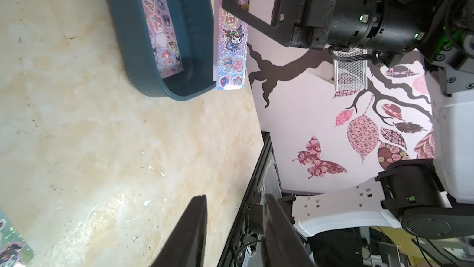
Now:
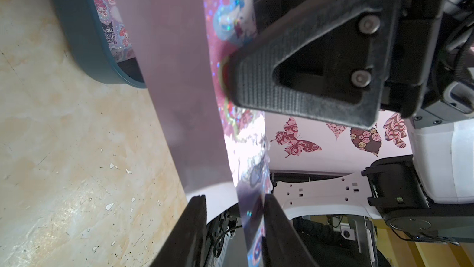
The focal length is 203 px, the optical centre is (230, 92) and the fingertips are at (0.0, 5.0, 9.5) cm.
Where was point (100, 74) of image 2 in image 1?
[146, 87]
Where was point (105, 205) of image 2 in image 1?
[144, 201]
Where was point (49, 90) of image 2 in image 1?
[109, 100]
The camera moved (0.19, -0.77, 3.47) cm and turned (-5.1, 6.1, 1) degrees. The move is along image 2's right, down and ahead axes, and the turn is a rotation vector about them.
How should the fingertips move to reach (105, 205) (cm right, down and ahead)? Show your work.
Match in image 1: (144, 201)
Lens distortion: small
With the camera's turn undone = (144, 201) rotated by (5.1, -6.1, -1) degrees = (124, 185)
Parallax in y = 185 - 205 = -20 px
Pixels from centre = 185 - 92 = 93 px
Depth = (focal length * move down - pixels from centre * move ahead) / parallax = (203 * (-0.77) - 93 * 3.47) / (-20) = (-156.31 - 322.71) / (-20) = -479.02 / (-20) = 24.0 cm
Right of the camera ≈ -14.9 cm
Down from the camera ≈ 12.6 cm
Offset = (right, down, depth) - fingertips = (-14.9, 12.6, 24.0) - (0.0, 5.0, 9.5) = (-14.9, 7.6, 14.5) cm
Would the fingertips close on that exact spot? no
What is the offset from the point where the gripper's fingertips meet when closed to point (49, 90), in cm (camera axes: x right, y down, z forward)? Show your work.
Match in image 1: (109, 100)
Lens distortion: small
With the camera's turn undone = (109, 100) rotated by (5.1, -6.1, -1) degrees = (78, 84)
Parallax in x = 78 - 49 = 29 px
Pixels from centre = 78 - 230 = -152 px
Depth = (focal length * move right - pixels from centre * move ahead) / parallax = (203 * 0.19 - (-152) * 3.47) / 29 = (38.57 - (-527.44)) / 29 = 566.01 / 29 = 19.5 cm
Right of the camera = (x - centre x) * depth / focal length = (49 - 230) * 19.5 / 203 = -17.4 cm
Down from the camera = (y - centre y) * depth / focal length = (90 - 92) * 19.5 / 203 = -0.2 cm
Offset = (right, down, depth) - fingertips = (-17.4, -0.2, 19.5) - (0.0, 5.0, 9.5) = (-17.4, -5.2, 10.0) cm
Would the fingertips close on that exact spot? no
